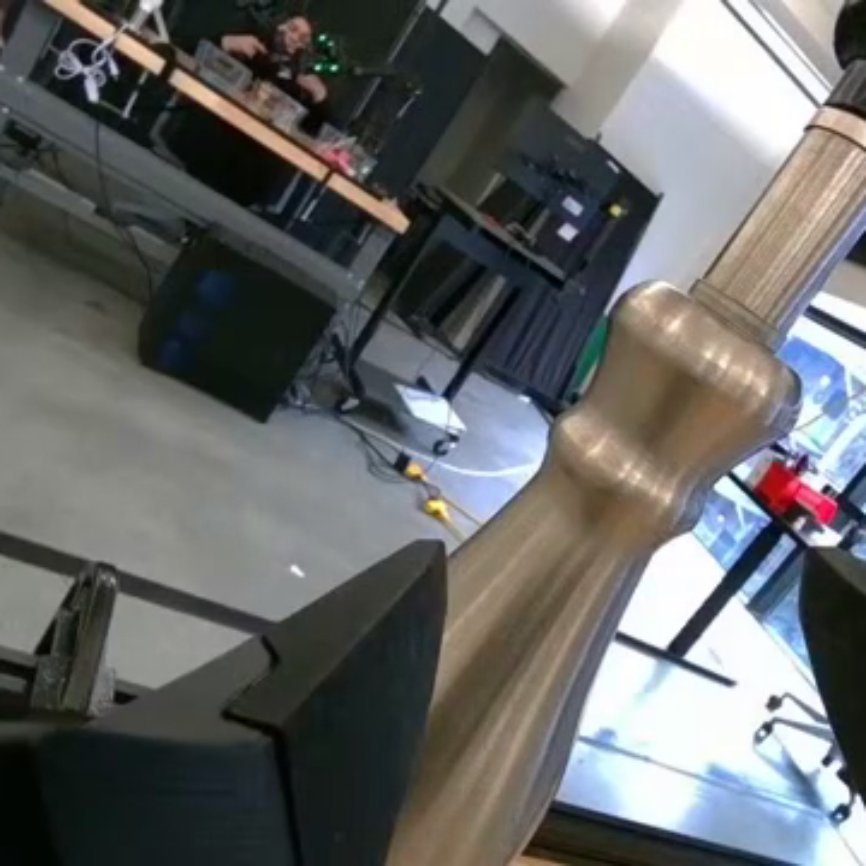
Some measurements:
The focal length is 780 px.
Tell me how the hand must move, in its own frame, to be at the lamp stem at (662, 482). (Unit: millimetres) -> 10 mm right, 1 mm up, 31 mm forward
